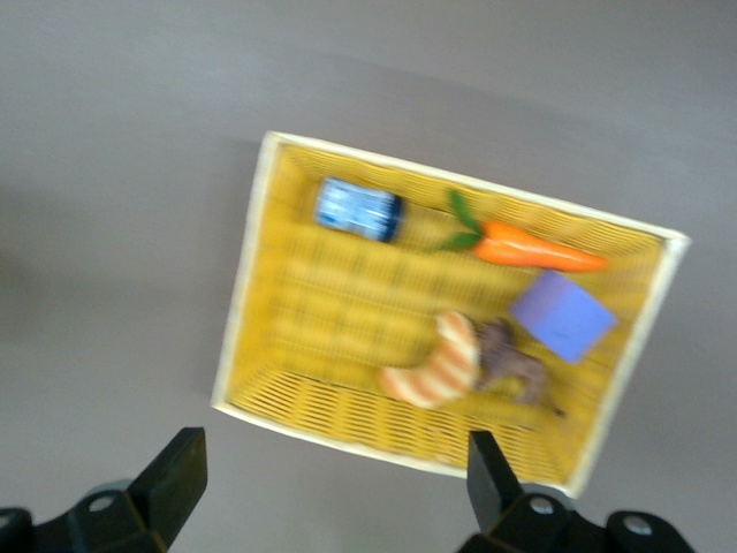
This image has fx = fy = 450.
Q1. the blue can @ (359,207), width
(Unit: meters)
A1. Around 0.042 meters across.

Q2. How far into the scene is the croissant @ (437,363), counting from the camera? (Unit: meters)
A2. Estimated at 0.470 meters.

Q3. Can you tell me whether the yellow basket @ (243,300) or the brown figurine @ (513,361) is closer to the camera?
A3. The yellow basket is closer to the camera.

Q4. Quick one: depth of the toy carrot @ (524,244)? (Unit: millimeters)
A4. That's 438 millimeters.

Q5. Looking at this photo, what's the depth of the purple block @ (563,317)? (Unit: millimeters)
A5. It's about 426 millimeters away.

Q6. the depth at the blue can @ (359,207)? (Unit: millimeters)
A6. Depth: 409 millimeters.

